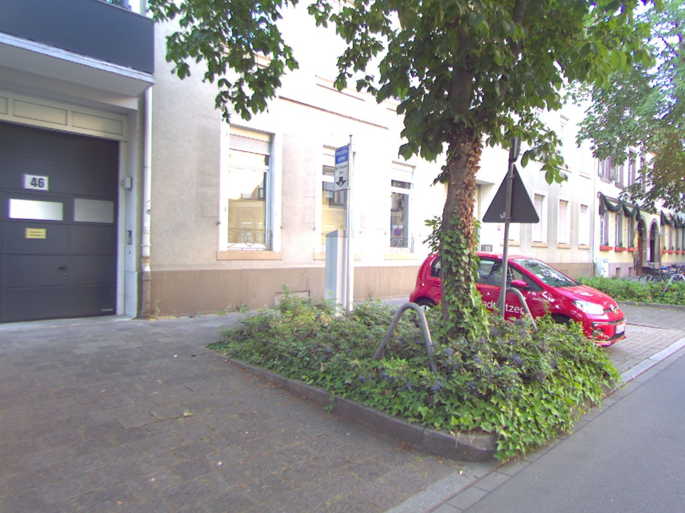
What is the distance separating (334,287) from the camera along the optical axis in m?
7.61

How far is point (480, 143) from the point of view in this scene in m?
4.45

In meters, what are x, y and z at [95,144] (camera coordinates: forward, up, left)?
(8.20, 1.89, 4.30)

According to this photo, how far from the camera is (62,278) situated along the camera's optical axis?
791 cm

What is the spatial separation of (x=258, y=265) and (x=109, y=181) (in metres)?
3.11

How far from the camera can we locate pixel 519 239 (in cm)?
1712

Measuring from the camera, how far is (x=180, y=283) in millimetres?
8541

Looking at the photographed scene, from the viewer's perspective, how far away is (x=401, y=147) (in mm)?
5793

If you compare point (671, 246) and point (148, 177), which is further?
point (671, 246)

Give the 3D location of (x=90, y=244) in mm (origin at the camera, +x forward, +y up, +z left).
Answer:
(8175, 208, 4362)

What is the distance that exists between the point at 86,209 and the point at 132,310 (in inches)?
73.3

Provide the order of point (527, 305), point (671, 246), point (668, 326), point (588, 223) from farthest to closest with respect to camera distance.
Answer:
point (671, 246), point (588, 223), point (668, 326), point (527, 305)

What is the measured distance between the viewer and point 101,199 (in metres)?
8.39

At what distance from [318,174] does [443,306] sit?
6728 mm

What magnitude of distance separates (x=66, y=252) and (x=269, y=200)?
153 inches

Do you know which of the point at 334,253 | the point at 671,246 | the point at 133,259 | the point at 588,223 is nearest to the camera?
the point at 334,253

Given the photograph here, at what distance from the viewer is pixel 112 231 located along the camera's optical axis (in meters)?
8.43

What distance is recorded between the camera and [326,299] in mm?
6975

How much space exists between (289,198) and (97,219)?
371 centimetres

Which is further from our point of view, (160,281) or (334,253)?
(160,281)

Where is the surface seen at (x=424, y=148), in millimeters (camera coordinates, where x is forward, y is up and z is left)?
(4803, 1104, -878)

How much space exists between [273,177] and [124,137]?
9.54ft

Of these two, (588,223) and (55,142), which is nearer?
(55,142)
